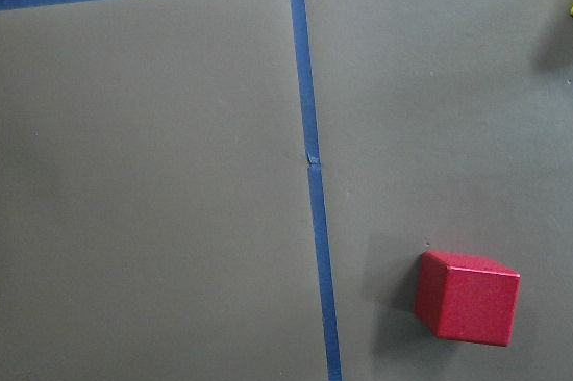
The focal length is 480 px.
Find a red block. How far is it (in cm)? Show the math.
Location: (467, 293)
Endpoints: (418, 291), (515, 305)
Size in the image = √((515 − 418)² + (305 − 291)²) = 98 px
Physical size ≈ 6.3 cm
Depth = focal length × physical size / size in the image = 480 × 6.3 / 98 = 30.9 cm
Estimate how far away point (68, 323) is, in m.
0.355
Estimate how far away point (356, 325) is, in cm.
35.9
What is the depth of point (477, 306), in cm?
30.7
